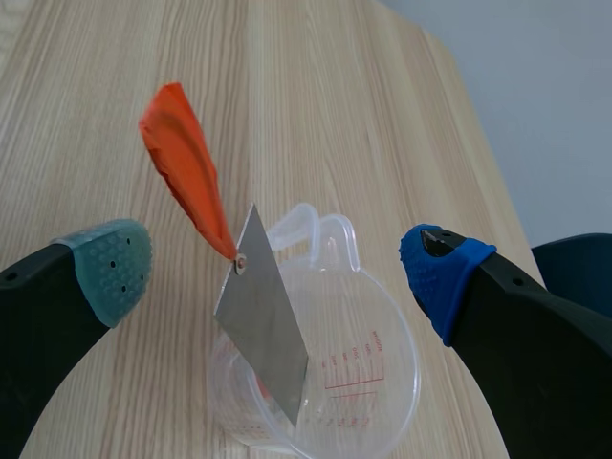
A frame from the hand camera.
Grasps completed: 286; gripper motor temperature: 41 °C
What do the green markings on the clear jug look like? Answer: The markings on the jug are red, not green, and look like measuring lines and figures.
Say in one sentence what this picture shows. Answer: A clear plastic measuring jug stands on a wooden surface with a flat metal piece with an orange end leaning in it, between two gripper fingers.
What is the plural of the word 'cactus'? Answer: Cacti or cactuses
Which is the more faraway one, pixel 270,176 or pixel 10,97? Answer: That would be pixel 270,176.
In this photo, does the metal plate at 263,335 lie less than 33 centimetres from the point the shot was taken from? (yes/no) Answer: Yes.
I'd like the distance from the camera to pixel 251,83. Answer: Depth: 34.8 centimetres.
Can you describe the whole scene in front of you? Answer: My two dark gripper fingers, one with a teal tip and one with a blue covering, reach in from either side over a light wood-grain surface. Between them is a clear jug with red markings, holding a flat metal piece that has an orange part attached. A plain pale grey area and a dark rounded object are visible beyond the edge of the surface.
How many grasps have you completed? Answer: I have completed 286 grasps.
